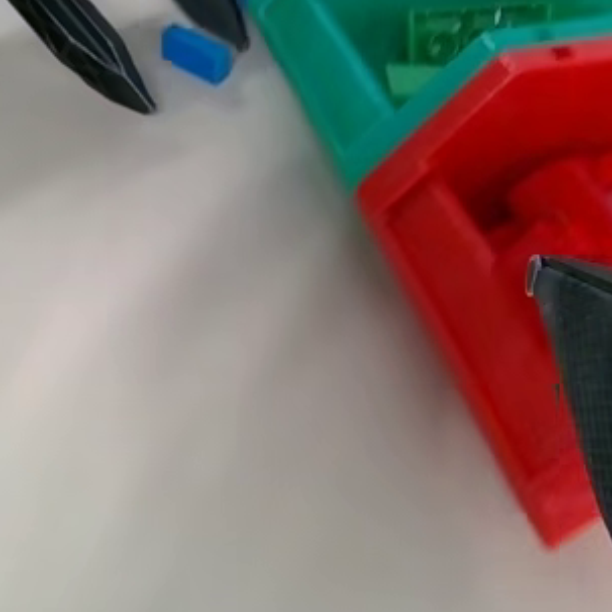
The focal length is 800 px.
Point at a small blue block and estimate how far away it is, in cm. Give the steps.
Location: (192, 51)
Edge pixels: (162, 35), (231, 70)
Apparent span = sqrt((231 - 162)^2 + (70 - 35)^2) = 77 px
Real span ≈ 3.4 cm
Distance from the camera = focal length * real span / apparent span = 800 * 3.4 / 77 = 35.3 cm
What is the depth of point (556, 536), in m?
0.182
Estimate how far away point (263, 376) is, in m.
0.243
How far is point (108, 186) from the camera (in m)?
0.298
